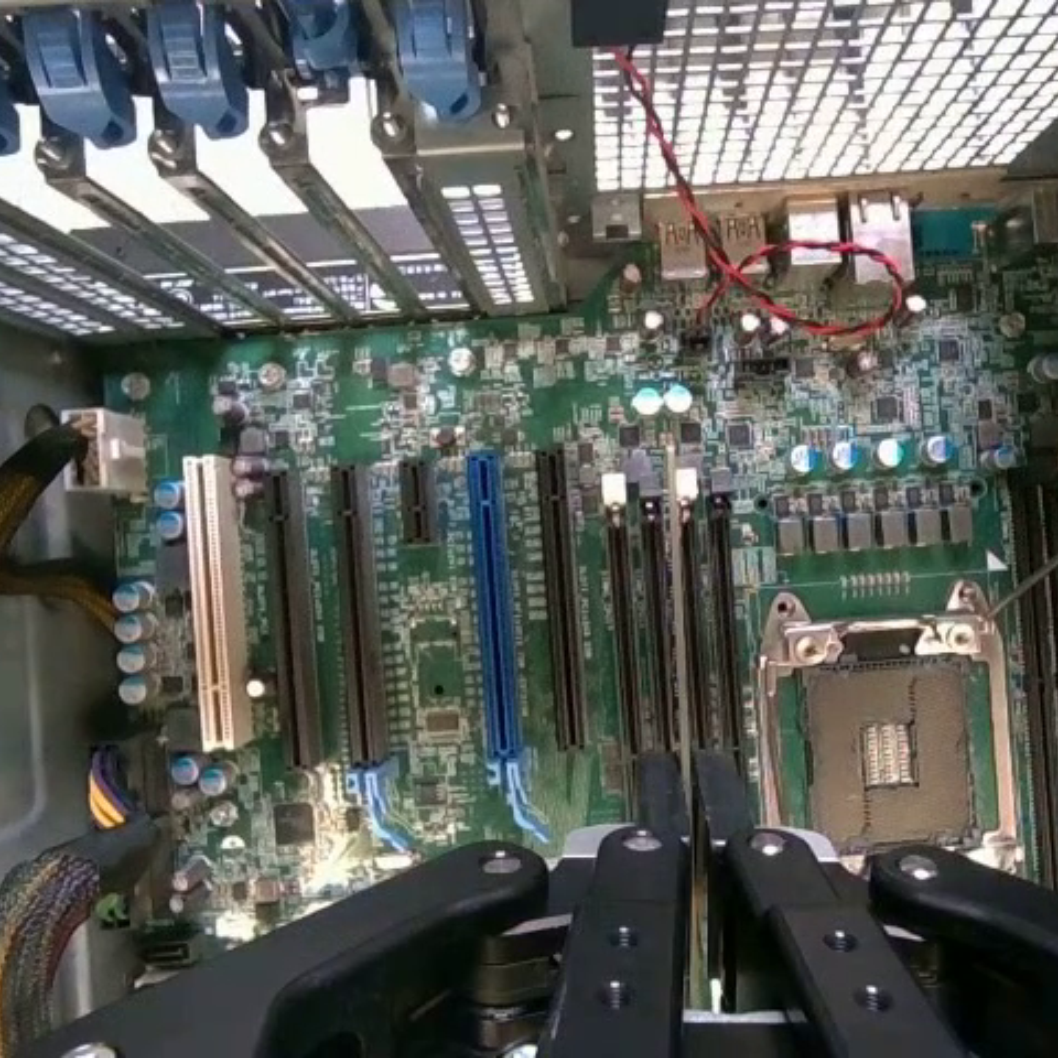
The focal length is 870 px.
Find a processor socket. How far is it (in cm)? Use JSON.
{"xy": [884, 752], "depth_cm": 26.5}
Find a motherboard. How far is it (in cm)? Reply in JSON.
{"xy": [430, 660], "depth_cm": 26.7}
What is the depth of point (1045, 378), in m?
0.264
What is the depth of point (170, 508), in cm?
25.8
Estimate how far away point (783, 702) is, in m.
0.266
